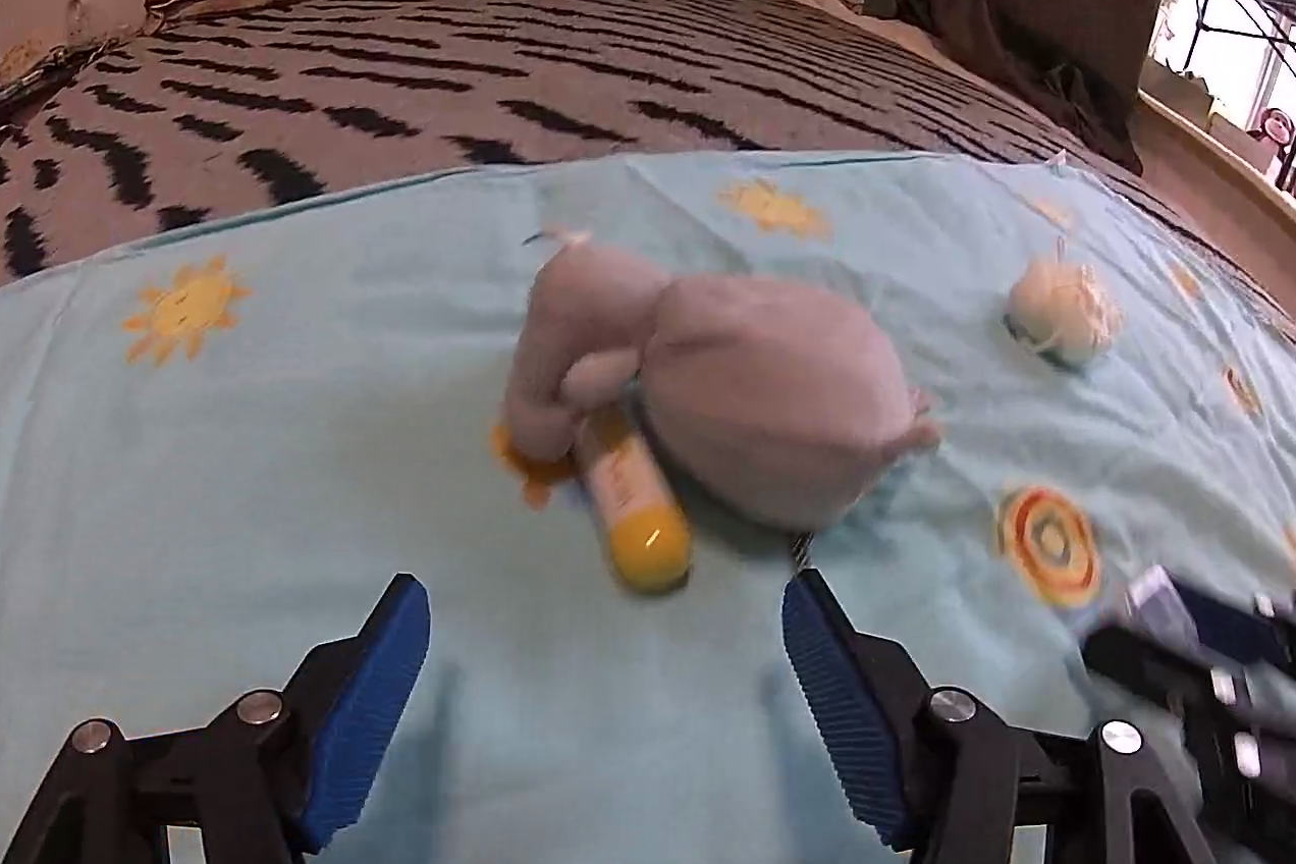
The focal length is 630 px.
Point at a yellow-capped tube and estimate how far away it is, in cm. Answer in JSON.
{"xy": [637, 515], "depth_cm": 15.5}
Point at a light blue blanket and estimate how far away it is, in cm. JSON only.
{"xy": [204, 581], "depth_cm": 14.1}
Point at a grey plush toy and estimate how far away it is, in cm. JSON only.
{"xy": [713, 387], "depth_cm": 14.7}
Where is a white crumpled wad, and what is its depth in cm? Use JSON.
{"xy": [1060, 311], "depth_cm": 22.1}
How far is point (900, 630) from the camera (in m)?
0.15
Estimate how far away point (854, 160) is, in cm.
37.4
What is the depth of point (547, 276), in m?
0.17
